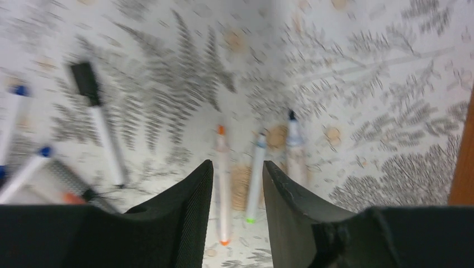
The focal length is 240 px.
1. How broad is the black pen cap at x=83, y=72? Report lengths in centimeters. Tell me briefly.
1.4cm
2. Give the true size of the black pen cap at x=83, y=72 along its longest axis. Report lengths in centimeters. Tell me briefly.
Probably 3.2cm.
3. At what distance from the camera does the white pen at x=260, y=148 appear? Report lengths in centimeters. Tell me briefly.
20.0cm.
